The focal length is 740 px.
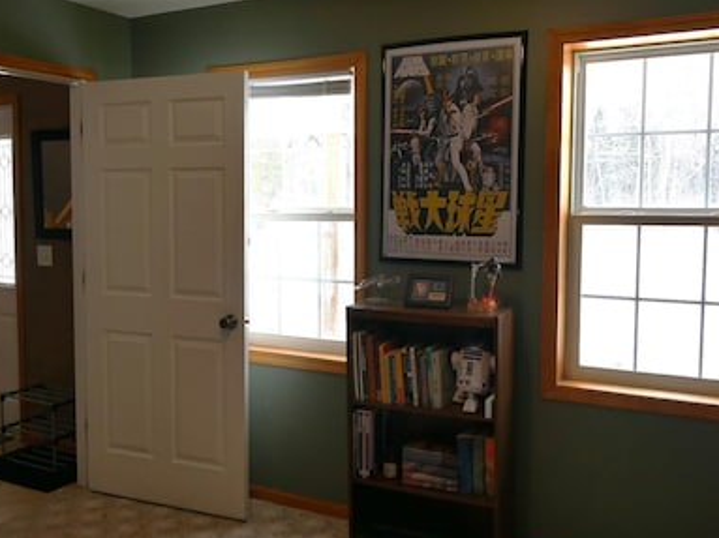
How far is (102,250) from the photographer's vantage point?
361 centimetres

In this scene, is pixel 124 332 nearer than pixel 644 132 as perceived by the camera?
No

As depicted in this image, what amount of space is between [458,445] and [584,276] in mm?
847

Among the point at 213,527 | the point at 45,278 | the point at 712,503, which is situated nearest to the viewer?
the point at 712,503

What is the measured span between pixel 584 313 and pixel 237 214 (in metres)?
1.54

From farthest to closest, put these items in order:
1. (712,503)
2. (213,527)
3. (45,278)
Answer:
(45,278) > (213,527) > (712,503)

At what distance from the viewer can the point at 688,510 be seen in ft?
9.24

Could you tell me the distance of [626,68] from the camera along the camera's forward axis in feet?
9.52

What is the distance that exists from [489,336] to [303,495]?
1.26 metres

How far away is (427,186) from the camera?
318 centimetres

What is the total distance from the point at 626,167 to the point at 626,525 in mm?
1388

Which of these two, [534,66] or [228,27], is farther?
[228,27]

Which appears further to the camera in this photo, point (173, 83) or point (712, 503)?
point (173, 83)

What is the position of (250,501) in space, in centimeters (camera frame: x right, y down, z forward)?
(-53, 112, 359)

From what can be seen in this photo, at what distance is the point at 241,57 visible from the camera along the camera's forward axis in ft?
11.8

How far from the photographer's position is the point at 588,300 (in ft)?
9.95

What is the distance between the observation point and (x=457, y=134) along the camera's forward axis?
122 inches

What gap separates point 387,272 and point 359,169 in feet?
1.57

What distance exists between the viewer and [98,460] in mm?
3702

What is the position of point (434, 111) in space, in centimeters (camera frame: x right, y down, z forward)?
(32, -67, 314)

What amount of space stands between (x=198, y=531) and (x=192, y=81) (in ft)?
6.66

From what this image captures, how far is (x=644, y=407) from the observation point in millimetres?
2857

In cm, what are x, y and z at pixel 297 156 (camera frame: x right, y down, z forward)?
(-30, -55, 358)
